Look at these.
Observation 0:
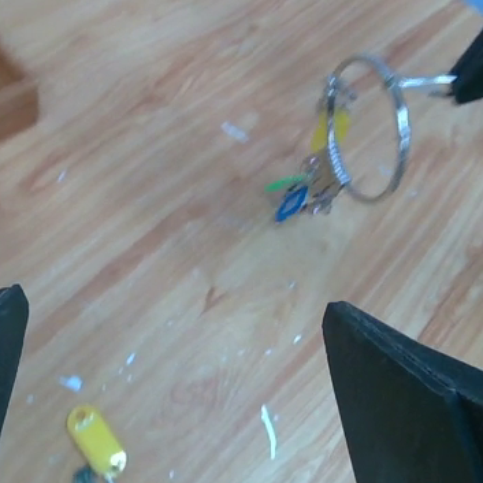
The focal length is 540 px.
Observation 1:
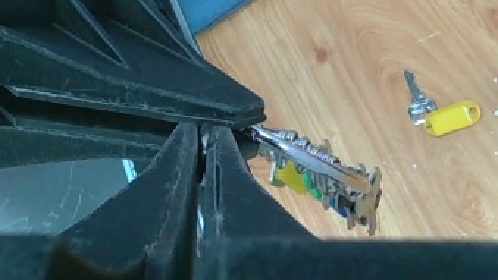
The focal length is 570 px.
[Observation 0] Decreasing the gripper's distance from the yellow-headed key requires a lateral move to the left.
